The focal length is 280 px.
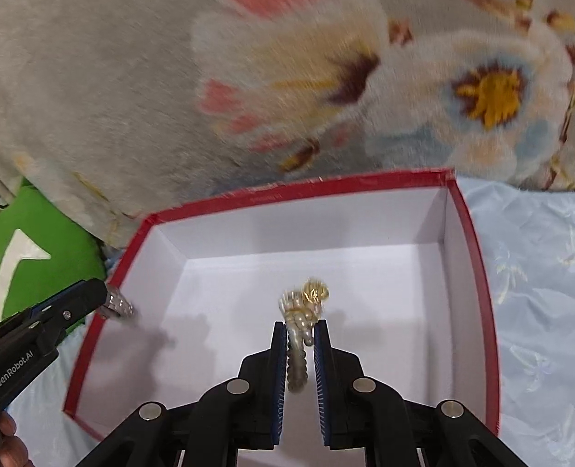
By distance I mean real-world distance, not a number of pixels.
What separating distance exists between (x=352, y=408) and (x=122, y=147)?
34.2cm

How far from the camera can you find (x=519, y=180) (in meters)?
0.238

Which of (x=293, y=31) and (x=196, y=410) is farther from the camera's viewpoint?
(x=293, y=31)

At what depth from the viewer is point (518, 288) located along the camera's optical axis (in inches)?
7.31

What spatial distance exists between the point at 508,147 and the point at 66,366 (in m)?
0.658

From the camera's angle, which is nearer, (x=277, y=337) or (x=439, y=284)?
(x=277, y=337)

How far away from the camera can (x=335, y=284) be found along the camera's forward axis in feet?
0.882

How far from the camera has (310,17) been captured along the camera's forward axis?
16.3cm

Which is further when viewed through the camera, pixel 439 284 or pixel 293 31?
pixel 439 284

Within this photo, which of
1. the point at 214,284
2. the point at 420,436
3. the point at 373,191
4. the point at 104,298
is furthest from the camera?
the point at 214,284

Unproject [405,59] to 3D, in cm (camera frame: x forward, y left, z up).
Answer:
(17.8, -8.8, 13.8)

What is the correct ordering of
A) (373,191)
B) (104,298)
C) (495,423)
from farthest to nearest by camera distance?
(373,191) → (104,298) → (495,423)

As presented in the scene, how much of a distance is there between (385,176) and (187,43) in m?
0.197

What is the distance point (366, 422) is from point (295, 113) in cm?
23.8

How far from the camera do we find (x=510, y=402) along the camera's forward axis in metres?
0.143

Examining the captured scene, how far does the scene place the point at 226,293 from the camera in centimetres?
31.0

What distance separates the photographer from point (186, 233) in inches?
12.87

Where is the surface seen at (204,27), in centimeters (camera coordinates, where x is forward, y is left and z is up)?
(17.5, 6.7, 16.4)

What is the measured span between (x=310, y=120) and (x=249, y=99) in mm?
58

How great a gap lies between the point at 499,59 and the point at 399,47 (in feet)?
0.274

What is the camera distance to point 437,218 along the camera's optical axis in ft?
0.756

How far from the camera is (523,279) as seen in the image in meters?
0.187

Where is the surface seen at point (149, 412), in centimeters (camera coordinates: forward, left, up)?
(5.8, 3.8, -4.6)
